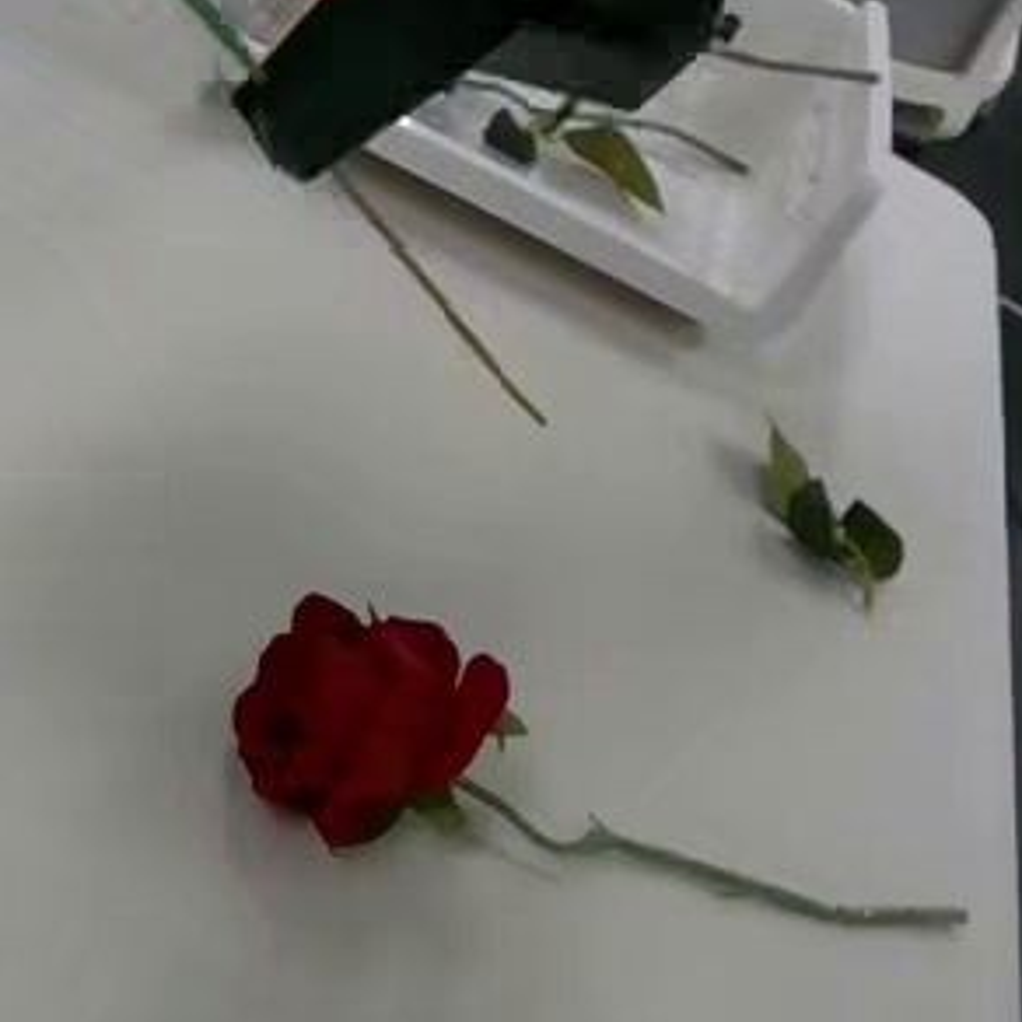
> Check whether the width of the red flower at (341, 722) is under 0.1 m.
Yes.
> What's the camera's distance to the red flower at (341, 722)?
0.437 m.
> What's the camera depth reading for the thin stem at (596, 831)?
0.515 m.
